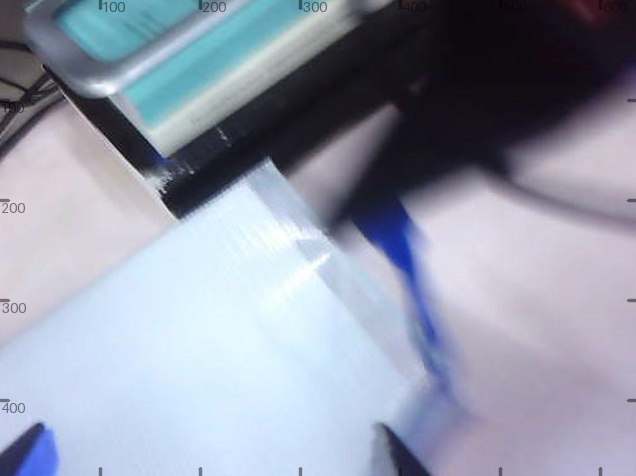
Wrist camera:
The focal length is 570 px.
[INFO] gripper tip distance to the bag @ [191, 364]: 24 cm
